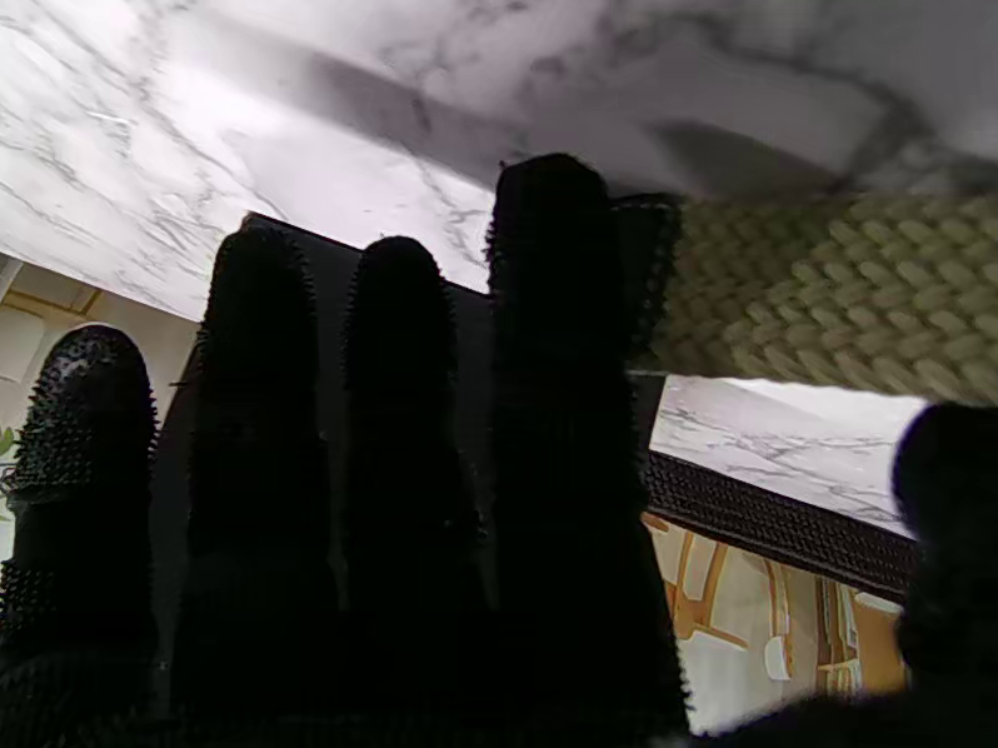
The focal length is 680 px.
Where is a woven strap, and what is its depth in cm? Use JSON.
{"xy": [993, 302], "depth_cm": 8.4}
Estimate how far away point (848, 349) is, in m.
0.091
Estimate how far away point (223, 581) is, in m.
0.088
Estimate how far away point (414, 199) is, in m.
0.162
